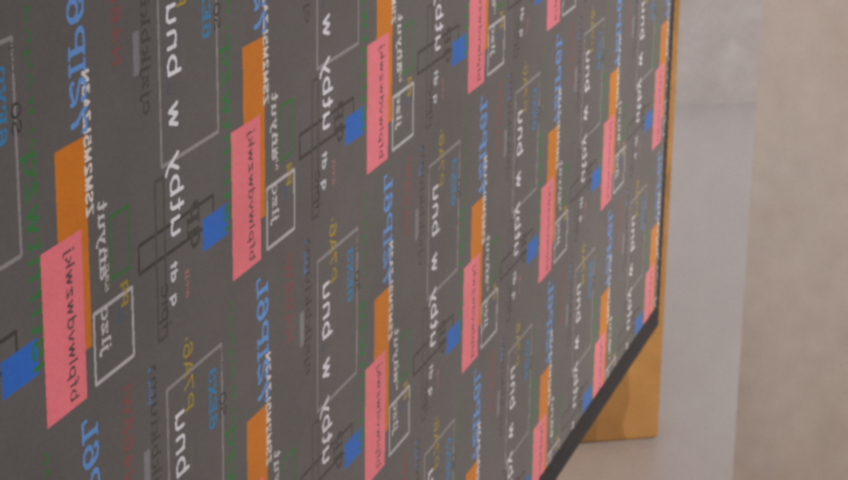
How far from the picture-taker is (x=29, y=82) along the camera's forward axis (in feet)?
1.164

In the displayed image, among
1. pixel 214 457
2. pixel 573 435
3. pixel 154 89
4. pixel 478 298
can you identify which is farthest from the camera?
pixel 573 435

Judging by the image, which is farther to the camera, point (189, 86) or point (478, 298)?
point (478, 298)

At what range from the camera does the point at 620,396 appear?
10.109ft

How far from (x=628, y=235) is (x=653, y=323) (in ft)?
0.254

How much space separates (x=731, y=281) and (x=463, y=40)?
3.215 m

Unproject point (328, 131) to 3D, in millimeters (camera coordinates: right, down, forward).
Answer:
(-21, -24, 491)

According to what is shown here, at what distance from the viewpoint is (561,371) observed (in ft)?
2.406

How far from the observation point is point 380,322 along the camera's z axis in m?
0.542

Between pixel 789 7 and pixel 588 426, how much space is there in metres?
0.578

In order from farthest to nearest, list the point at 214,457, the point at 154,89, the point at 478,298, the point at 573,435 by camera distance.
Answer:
the point at 573,435 → the point at 478,298 → the point at 214,457 → the point at 154,89

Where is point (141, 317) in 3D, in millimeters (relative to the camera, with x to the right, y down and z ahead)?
(-52, 14, 406)

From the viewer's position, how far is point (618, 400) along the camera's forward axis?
121.35 inches

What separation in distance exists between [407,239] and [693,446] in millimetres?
2579

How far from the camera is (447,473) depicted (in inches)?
24.22

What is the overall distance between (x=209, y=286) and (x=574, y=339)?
325 millimetres

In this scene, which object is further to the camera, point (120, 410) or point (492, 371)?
point (492, 371)

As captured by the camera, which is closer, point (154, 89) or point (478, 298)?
point (154, 89)

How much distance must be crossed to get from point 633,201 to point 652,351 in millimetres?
2276

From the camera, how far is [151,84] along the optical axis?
1.310ft

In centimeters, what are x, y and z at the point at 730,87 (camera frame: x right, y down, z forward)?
(67.4, -33.5, 487.6)

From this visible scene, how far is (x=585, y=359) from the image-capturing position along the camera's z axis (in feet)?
2.514

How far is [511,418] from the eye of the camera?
677mm
